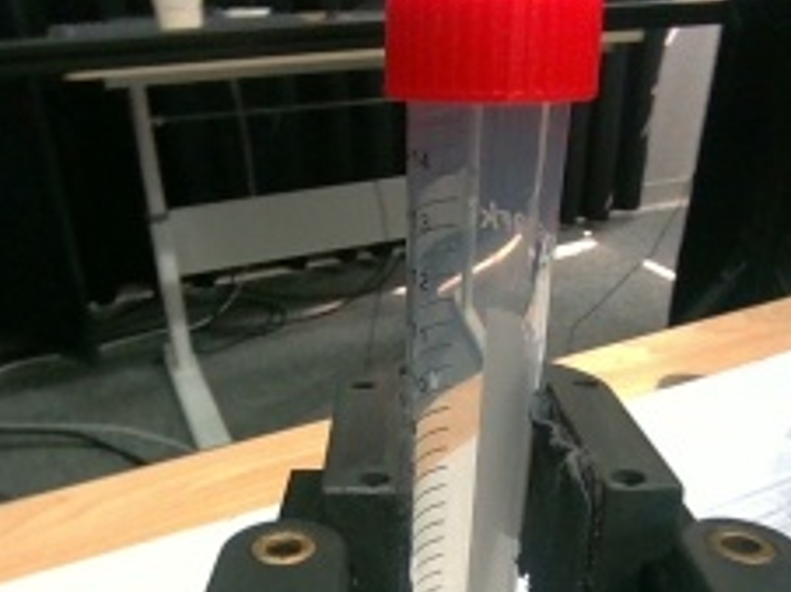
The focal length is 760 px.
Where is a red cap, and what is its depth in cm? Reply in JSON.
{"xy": [491, 43], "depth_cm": 6.6}
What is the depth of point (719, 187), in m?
1.476
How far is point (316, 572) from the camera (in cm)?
6.7
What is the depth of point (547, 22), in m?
0.066
